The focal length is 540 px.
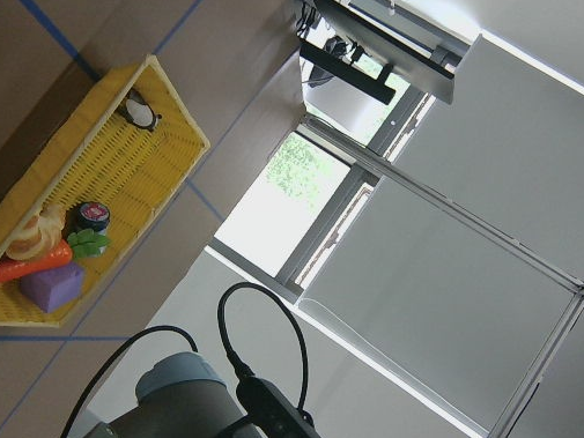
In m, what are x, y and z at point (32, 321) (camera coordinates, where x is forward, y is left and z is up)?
(0.785, 0.377, -0.150)

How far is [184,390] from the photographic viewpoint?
18.67 inches

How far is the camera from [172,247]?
129.6 centimetres

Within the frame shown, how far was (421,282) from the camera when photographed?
2727mm

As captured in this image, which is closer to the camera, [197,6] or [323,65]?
[197,6]

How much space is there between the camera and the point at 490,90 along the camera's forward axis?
2.895 meters

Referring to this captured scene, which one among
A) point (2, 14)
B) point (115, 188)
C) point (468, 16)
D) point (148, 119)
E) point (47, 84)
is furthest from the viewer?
point (468, 16)

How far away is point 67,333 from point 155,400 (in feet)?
2.225

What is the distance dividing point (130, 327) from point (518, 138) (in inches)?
90.35

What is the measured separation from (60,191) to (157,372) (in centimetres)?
36.4

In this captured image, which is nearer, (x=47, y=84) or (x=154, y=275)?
(x=47, y=84)

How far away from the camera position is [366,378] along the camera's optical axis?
2.561m

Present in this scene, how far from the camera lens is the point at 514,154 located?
9.264 ft

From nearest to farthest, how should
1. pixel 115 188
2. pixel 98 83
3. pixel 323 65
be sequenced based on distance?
pixel 98 83, pixel 115 188, pixel 323 65

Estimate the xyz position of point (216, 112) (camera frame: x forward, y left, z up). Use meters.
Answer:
(1.058, 0.147, 0.209)

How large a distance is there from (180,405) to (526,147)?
9.096 ft

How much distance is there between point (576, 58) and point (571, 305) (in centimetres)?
177.7

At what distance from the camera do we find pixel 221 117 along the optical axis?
1095 millimetres

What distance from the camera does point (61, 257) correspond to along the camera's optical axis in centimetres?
77.3

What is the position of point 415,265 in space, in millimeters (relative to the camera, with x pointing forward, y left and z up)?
(2743, -635, -238)

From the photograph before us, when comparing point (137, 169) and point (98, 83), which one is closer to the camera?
point (98, 83)

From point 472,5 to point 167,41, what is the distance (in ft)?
8.014

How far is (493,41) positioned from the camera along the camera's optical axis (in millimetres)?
2928
